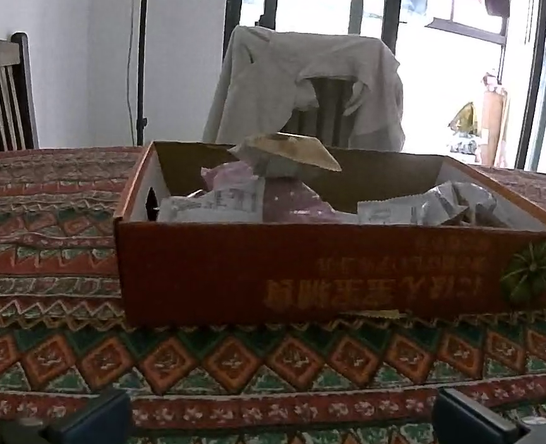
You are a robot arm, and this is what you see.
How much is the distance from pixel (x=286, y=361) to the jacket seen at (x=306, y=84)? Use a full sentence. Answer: The jacket seen at (x=306, y=84) lies at a distance from pixel (x=286, y=361) of about 1.12 metres.
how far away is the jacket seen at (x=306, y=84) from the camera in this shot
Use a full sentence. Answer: The camera's distance to the jacket seen at (x=306, y=84) comes out to 1.28 metres.
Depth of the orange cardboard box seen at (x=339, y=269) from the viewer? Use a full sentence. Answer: The estimated depth of the orange cardboard box seen at (x=339, y=269) from the camera is 0.29 metres.
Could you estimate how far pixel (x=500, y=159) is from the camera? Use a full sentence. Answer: The camera is separated from pixel (x=500, y=159) by 3.72 metres.
